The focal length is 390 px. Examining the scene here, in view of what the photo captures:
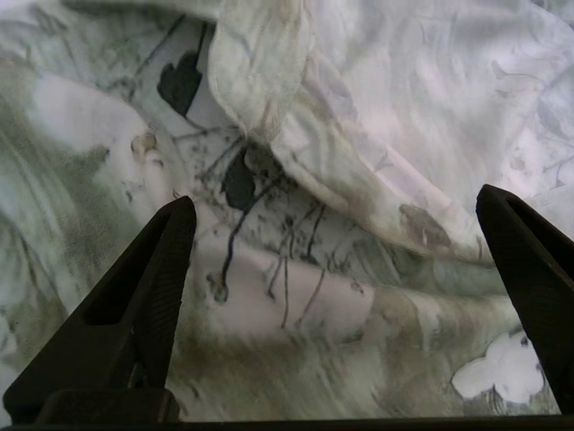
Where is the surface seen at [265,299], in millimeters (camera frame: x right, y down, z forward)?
(-7, 30, 138)

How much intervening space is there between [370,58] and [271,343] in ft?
0.430

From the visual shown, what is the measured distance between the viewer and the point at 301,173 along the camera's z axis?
0.454ft

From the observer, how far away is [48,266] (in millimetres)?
118

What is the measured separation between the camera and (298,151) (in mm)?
138

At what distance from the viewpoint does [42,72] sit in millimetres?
127

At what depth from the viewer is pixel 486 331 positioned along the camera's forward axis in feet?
0.578

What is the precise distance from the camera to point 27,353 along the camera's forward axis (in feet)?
0.376

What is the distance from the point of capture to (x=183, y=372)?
12.8 cm

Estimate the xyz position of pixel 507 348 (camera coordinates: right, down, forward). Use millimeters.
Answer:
(106, 64, 180)

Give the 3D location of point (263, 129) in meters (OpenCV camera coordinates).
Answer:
(-0.008, -0.029, 0.133)

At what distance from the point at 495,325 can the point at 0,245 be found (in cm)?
19.7

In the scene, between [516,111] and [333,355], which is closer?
[333,355]

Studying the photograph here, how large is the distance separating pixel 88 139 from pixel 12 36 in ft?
0.139

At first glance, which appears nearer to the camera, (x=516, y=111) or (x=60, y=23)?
(x=60, y=23)

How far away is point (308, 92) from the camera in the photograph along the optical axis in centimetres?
14.8

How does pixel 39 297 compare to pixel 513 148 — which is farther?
pixel 513 148

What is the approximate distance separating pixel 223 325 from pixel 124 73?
96 millimetres

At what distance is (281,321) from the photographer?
0.140 m

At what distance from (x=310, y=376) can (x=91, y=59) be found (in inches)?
5.40

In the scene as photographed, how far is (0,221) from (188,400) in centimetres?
7.8
